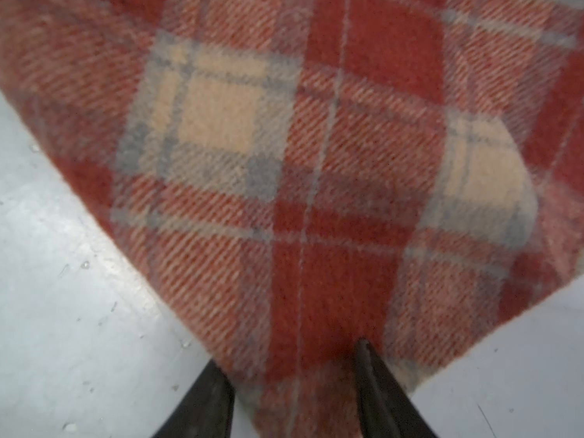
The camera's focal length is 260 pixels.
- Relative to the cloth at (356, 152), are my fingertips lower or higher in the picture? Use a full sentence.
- In the picture, the fingertips appear lower than the cloth at (356, 152).
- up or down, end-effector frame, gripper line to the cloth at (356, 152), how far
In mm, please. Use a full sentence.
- Seen from the wrist camera, the cloth sits off the gripper axis vertically, at 63 mm up.
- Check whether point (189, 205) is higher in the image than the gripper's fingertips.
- Yes.
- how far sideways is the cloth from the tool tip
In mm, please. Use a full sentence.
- The lateral move that lines the hand up with the cloth is 20 mm to the right.
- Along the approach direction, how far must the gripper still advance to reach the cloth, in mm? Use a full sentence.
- The fingertips would draw even with the cloth after a forward move of 24 mm.
